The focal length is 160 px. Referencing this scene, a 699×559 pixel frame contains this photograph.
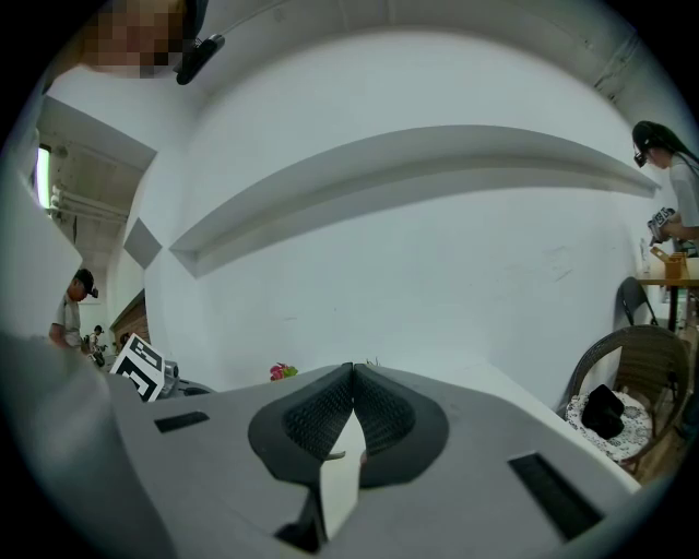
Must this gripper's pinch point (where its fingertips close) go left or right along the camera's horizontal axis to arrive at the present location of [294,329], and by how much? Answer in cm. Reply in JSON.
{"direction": "left", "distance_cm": 20.2}

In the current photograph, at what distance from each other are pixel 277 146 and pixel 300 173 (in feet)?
0.47

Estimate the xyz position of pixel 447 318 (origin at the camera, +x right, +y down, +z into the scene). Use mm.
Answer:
(302, 116, 473)

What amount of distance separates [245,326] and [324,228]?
0.53 m

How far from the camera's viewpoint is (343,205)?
555 millimetres

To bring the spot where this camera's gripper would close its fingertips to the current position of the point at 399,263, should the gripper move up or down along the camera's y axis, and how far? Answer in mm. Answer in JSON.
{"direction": "up", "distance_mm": 110}

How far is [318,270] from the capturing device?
563 millimetres

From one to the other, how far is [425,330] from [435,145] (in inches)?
24.05

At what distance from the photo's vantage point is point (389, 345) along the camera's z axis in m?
0.50

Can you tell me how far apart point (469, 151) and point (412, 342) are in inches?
28.38

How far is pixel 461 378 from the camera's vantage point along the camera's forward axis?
40.8 cm

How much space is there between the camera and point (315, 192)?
22.69 inches

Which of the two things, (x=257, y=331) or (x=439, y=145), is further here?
(x=257, y=331)

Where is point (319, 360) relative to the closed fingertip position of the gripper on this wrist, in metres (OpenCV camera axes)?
(-0.107, 0.228, 0.441)

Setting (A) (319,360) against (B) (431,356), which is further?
(A) (319,360)

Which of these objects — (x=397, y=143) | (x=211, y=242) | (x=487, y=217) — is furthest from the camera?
(x=211, y=242)

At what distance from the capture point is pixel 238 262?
64.0 cm

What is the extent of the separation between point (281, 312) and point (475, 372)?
69.6 centimetres

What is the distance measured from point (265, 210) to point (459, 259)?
744 millimetres

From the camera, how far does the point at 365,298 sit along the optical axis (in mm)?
527

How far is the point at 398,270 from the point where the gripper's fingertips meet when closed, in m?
0.44

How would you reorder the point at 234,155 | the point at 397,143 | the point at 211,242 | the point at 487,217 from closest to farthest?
the point at 397,143, the point at 487,217, the point at 234,155, the point at 211,242

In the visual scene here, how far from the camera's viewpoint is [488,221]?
1.493 feet

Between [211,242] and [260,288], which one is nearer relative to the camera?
[260,288]

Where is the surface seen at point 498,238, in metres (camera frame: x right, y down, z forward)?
(0.503, -0.148, 0.446)

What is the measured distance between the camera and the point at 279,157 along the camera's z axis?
43.6 cm

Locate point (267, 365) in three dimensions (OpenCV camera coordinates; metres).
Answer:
(-0.347, 0.344, 0.593)
